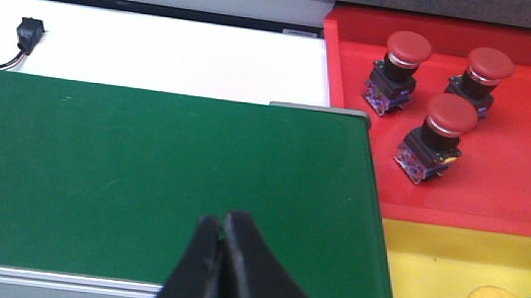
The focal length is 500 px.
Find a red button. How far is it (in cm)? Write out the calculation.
Location: (489, 63)
Edges: (470, 63), (513, 63)
Apparent span = 513 − 470 = 43 px
Real span ≈ 3.5 cm
Distance = focal length × real span / apparent span = 500 × 3.5 / 43 = 40.7 cm
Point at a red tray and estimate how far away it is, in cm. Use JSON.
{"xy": [494, 189], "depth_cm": 43.0}
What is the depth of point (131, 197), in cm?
31.6
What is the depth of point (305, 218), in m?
0.320
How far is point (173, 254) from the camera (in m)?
0.295
